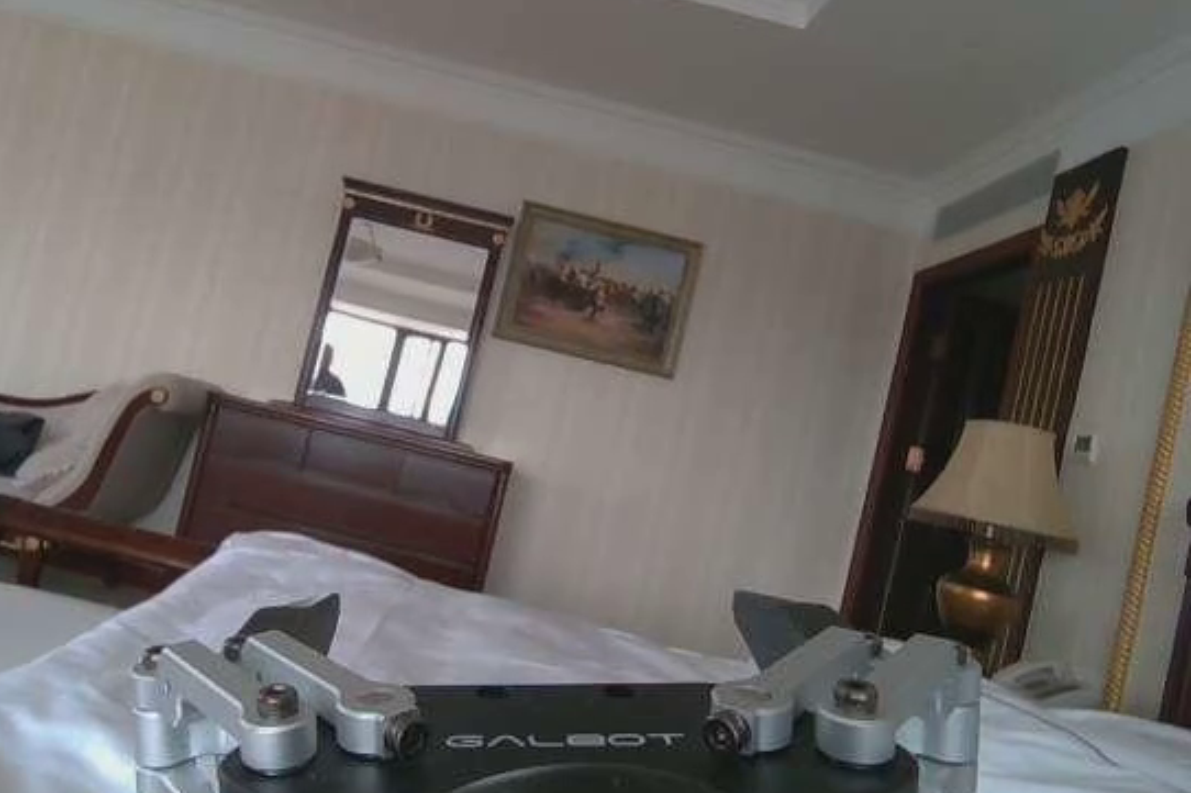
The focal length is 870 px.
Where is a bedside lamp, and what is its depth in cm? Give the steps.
Position in the image: (998, 488)
Endpoints: (970, 423), (1012, 620)
Span in the image = sqrt((1012 - 970)^2 + (620 - 423)^2) = 201 px
Physical span ≈ 56.2 cm
Depth = focal length * physical span / span in the image = 870 * 56.2 / 201 = 243.3 cm
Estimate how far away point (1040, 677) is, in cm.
214.2
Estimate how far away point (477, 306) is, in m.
3.698
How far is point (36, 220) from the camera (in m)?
3.675
